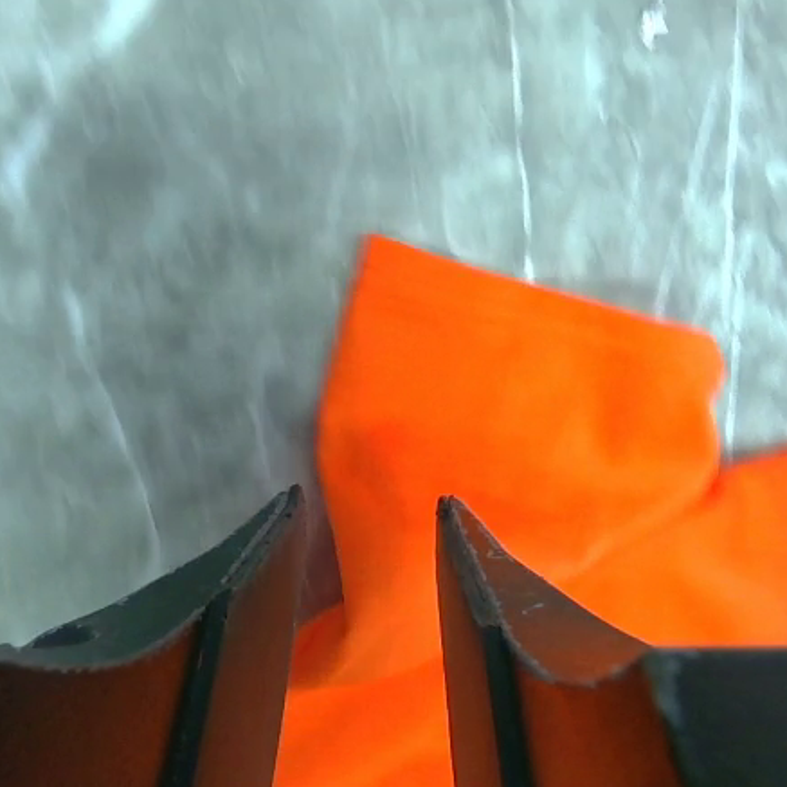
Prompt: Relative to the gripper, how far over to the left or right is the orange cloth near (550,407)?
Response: right by 55 mm

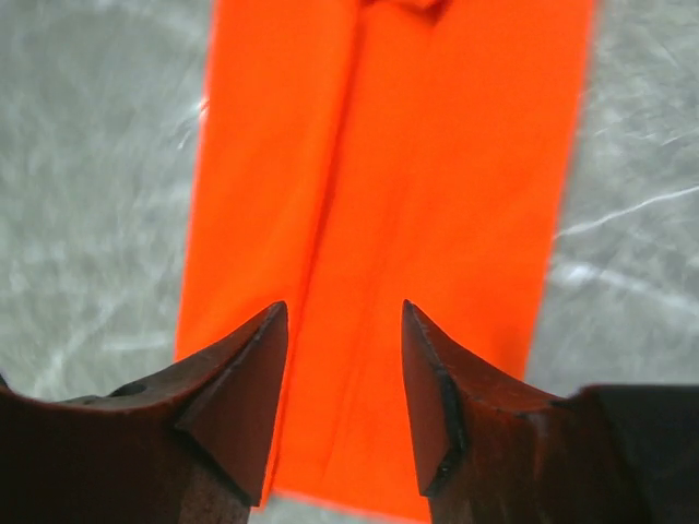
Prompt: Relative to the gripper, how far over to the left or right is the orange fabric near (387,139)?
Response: right by 23 mm

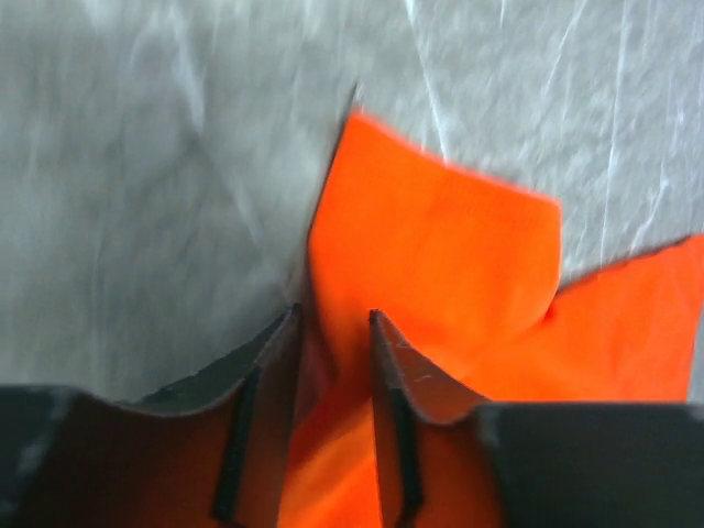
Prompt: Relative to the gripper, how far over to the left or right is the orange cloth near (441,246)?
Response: right by 45 mm

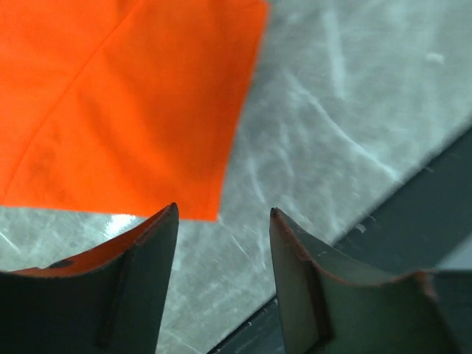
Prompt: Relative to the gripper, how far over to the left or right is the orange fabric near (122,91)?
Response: left by 64 mm

